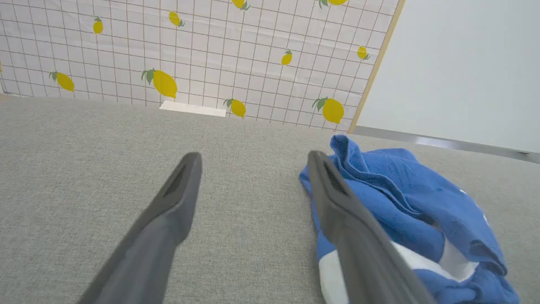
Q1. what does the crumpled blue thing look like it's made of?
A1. soft fabric

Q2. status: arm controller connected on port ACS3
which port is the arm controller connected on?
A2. ACS3

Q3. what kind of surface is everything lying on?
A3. a plain grey, textured surface

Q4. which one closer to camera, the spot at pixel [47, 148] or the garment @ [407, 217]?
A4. The garment @ [407, 217]

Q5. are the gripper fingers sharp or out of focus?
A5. a bit out of focus

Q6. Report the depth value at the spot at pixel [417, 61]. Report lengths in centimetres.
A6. Roughly 108.3 centimeters

